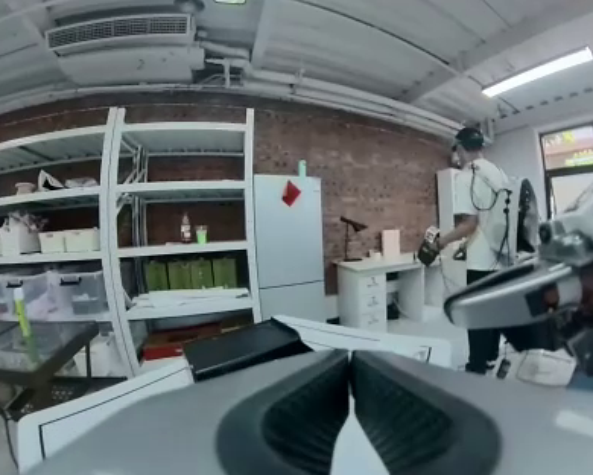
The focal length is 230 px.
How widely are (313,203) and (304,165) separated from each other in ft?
1.394

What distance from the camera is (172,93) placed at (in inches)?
82.89

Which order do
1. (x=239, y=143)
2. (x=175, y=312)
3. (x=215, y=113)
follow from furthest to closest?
(x=215, y=113)
(x=239, y=143)
(x=175, y=312)

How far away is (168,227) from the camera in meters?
2.145

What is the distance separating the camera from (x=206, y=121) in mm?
2210

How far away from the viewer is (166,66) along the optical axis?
1747 mm

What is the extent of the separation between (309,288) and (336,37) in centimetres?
234.7

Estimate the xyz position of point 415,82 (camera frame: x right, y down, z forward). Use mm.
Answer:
(1420, -1990, 2300)

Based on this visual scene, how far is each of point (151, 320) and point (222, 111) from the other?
2159 mm

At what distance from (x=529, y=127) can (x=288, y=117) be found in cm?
381.9

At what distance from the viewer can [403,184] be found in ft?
9.333

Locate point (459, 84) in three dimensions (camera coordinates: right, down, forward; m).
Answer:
(1.964, -1.985, 2.088)

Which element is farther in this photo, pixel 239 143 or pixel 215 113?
pixel 215 113

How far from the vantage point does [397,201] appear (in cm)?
282.4

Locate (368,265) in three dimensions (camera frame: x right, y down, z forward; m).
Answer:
(0.714, 0.286, 2.192)

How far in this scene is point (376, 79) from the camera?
236.1 centimetres

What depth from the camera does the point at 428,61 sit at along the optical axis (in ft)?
6.181

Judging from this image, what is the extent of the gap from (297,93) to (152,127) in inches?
55.12

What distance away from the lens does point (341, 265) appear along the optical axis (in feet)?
7.741

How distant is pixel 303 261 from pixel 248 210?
57.7cm

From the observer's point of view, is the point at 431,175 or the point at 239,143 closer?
the point at 239,143

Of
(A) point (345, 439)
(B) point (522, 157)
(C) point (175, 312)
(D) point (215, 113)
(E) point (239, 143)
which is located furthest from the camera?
(B) point (522, 157)
